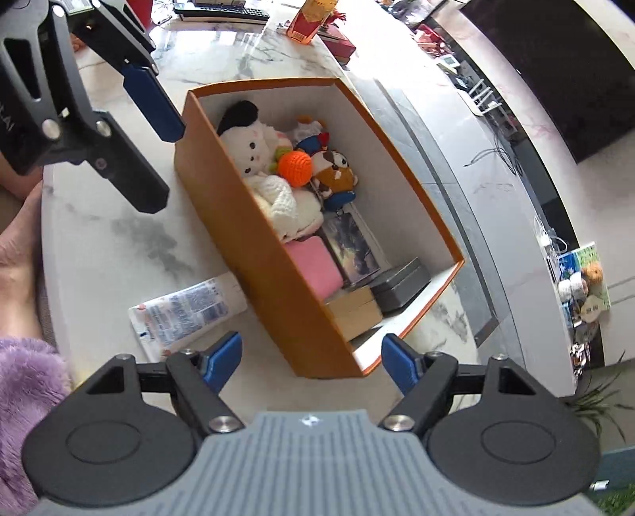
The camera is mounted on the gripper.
Q1. Give the pixel coordinates of a pink case.
A1. column 313, row 266

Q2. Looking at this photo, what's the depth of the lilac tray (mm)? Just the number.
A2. No lilac tray visible.

Q3. Is point column 364, row 21 nearer the camera than point column 543, row 123, or is it the reverse?
A3. point column 543, row 123

Q4. Where in the image can you see the white tube?
A4. column 186, row 312

Q5. Locate a grey box and estimate the distance from the camera (mm).
A5. column 401, row 284, 334mm

Q6. Camera-to-point column 245, row 197 range (mm)? Just the number.
A6. 233

